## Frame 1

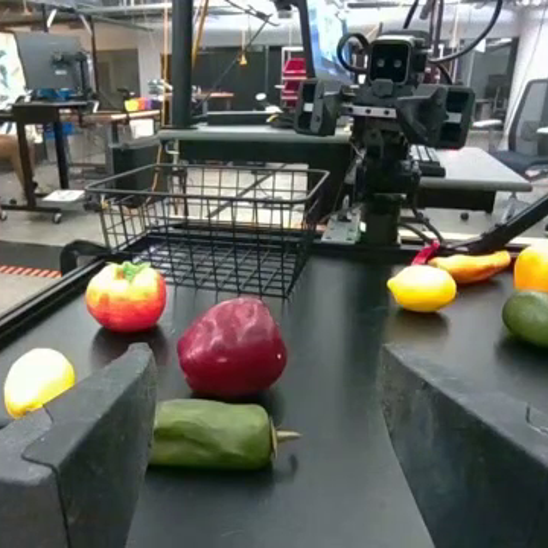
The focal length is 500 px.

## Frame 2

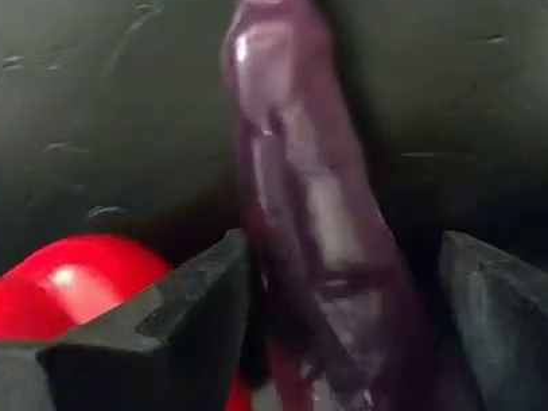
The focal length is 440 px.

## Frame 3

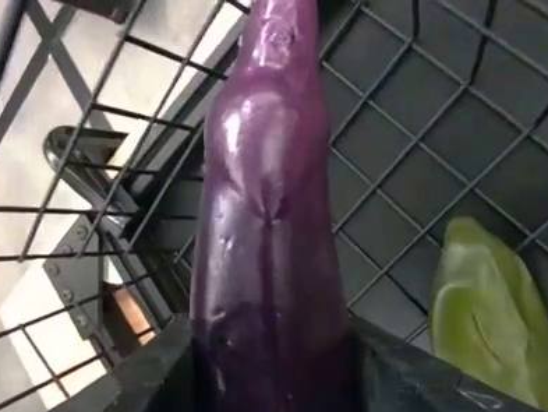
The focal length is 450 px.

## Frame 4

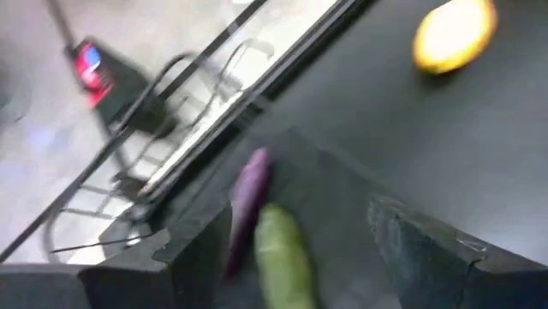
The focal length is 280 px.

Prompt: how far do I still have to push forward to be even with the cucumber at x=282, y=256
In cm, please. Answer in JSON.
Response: {"result_cm": 11.3}

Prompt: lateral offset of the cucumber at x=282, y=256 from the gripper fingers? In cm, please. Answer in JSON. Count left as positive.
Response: {"left_cm": 0.5}

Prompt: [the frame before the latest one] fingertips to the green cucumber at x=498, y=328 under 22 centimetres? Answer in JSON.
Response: {"result": true}

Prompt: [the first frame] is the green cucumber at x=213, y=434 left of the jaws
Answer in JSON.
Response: {"result": true}

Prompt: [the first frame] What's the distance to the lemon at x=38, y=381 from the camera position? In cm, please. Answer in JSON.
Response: {"result_cm": 35.5}

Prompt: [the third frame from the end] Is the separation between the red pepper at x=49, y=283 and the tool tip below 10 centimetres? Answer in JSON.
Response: {"result": true}

